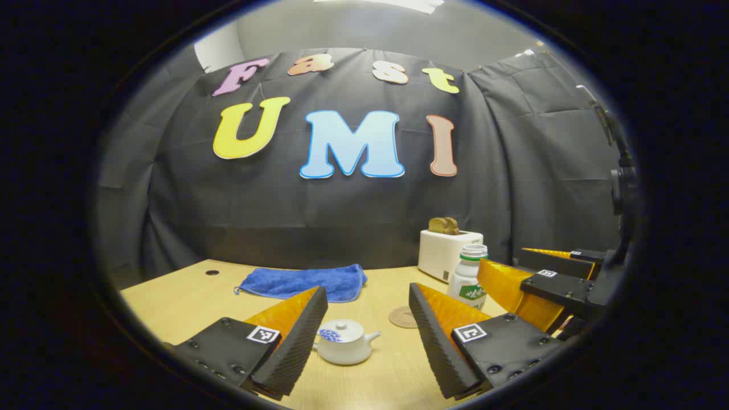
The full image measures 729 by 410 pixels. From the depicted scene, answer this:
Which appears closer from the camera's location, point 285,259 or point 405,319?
point 405,319

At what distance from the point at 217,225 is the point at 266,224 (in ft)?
0.865

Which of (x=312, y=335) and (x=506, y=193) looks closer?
(x=312, y=335)

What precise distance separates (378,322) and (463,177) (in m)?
0.797

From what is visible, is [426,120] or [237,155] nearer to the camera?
[237,155]

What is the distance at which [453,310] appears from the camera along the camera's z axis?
0.089 metres

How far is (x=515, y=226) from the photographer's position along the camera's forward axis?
656 millimetres

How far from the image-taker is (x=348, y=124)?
70.5cm

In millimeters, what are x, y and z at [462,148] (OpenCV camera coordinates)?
(487, -359, 822)

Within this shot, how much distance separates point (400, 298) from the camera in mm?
458

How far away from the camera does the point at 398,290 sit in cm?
51.1

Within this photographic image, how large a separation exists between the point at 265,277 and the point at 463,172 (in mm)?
973

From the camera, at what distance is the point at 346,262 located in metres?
0.710

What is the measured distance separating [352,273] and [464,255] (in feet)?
1.390

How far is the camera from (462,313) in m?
0.083

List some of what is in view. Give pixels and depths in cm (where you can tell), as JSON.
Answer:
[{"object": "coaster", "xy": [403, 317], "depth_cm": 34.4}, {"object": "lidded teapot", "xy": [344, 341], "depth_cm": 17.8}, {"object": "tabletop", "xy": [182, 296]}]

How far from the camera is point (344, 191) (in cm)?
69.7

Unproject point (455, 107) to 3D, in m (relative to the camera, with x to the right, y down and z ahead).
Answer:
(0.501, -0.663, 0.813)
